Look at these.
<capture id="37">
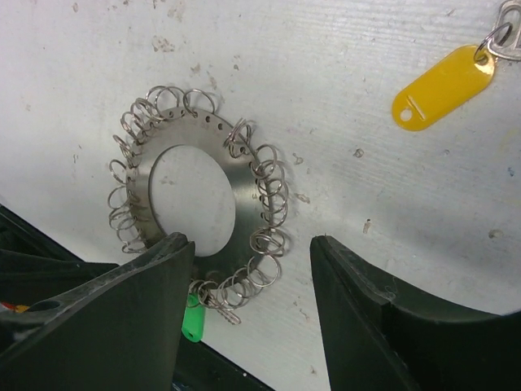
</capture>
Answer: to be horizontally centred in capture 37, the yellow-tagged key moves left.
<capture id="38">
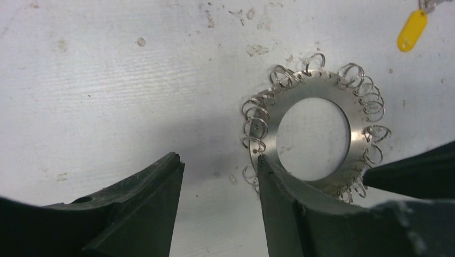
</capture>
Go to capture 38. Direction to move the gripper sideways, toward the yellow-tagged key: right.
